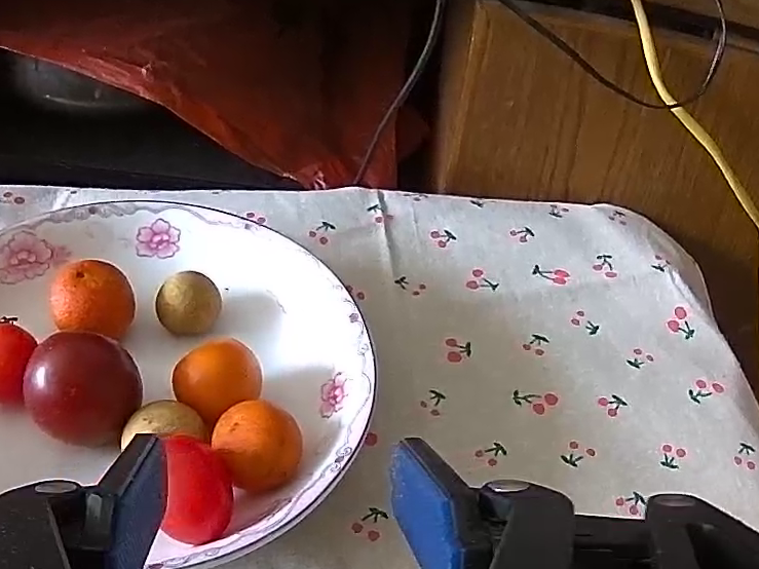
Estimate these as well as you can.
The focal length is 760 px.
### Were the photo reflected across its horizontal midline, where would the cherry-print cloth seen at (549, 344) end up, left or right?
right

### Using clock directions with 12 straight ahead, is the brown round fruit seen at (190, 303) nearer 9 o'clock or 3 o'clock for someone in front of the camera facing it?
3 o'clock

